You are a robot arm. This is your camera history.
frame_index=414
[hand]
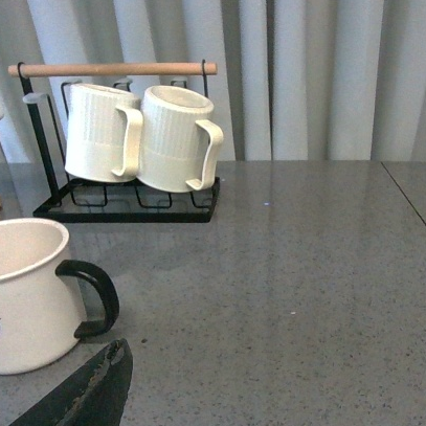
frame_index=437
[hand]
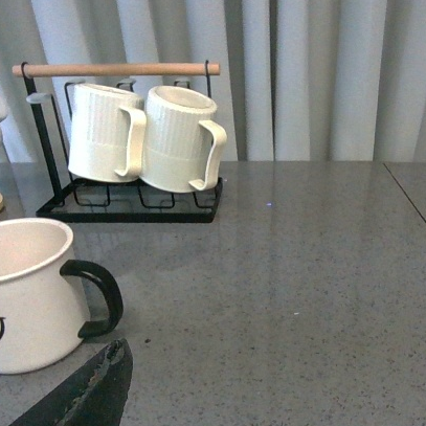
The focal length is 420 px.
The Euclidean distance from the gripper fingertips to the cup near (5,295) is 23.6 cm.
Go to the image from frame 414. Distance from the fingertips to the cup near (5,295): 23.7 cm.
